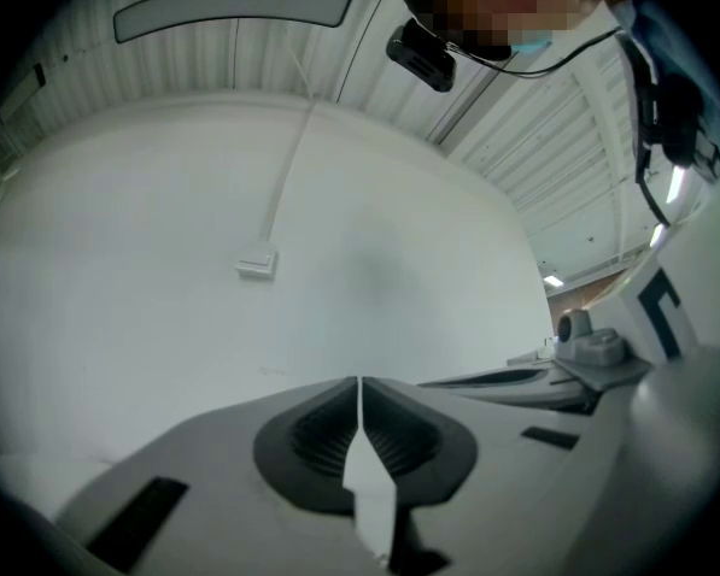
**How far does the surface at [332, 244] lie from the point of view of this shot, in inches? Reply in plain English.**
In camera coordinates, the surface at [332, 244] has a depth of 21.1 inches.

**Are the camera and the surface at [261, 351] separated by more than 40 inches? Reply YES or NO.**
NO.

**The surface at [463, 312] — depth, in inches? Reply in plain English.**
The distance between the lens and the surface at [463, 312] is 25.7 inches.

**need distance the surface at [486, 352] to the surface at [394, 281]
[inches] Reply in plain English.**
The vector from the surface at [486, 352] to the surface at [394, 281] has a length of 20.0 inches.

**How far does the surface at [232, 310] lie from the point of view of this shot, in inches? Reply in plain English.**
The image puts the surface at [232, 310] at a depth of 15.2 inches.

